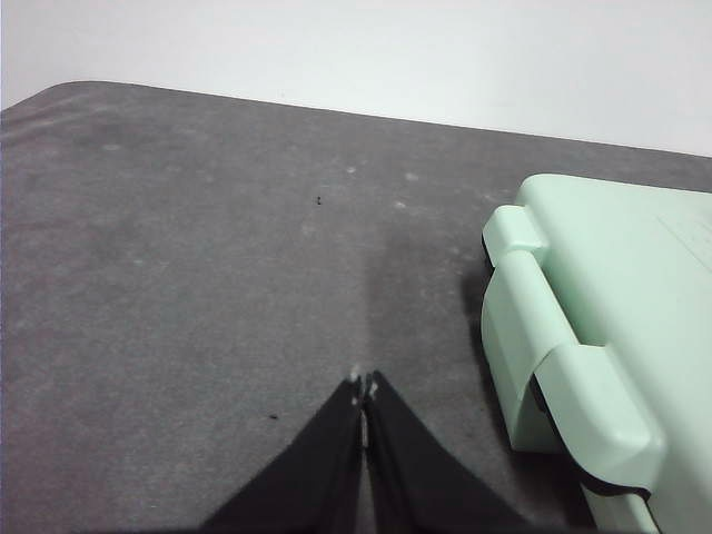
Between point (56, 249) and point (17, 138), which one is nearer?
point (56, 249)

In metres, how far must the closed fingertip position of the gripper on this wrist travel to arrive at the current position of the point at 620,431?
0.102

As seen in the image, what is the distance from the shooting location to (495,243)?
11.53 inches

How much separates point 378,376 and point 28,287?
0.286 meters

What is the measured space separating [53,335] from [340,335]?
16.0cm

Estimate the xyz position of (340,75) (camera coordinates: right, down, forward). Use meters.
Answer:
(-0.031, -0.252, 0.662)

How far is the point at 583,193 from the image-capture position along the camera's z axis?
317 millimetres

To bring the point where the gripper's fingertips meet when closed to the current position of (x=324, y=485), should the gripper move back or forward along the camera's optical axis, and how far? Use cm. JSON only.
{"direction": "back", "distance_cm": 4.8}

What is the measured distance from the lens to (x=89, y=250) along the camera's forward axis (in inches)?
13.77

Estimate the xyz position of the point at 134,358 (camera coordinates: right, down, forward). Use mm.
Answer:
(-124, 49, 274)

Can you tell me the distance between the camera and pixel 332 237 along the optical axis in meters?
0.408

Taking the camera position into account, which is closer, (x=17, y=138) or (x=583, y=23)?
(x=17, y=138)

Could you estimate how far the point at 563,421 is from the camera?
191 mm

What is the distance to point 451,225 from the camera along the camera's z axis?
0.452 m

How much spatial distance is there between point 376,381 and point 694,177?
27.11 inches

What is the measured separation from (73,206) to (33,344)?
158mm

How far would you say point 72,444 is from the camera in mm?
228

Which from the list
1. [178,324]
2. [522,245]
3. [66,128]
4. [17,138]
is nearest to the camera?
[522,245]

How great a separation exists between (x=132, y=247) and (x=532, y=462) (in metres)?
0.292

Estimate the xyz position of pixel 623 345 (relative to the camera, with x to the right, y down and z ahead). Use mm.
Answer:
(103, 31, 202)

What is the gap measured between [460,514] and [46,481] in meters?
0.213

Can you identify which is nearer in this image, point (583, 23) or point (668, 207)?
point (668, 207)

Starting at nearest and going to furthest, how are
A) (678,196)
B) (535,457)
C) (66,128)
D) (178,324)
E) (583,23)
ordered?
(535,457) < (178,324) < (678,196) < (66,128) < (583,23)

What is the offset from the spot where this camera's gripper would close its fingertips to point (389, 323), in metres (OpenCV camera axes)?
(0.016, 0.007, 0.204)

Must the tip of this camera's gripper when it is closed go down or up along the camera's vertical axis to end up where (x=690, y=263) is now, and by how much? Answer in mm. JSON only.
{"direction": "up", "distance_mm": 32}

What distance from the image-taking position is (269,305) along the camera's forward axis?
327 millimetres

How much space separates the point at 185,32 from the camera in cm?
63.0
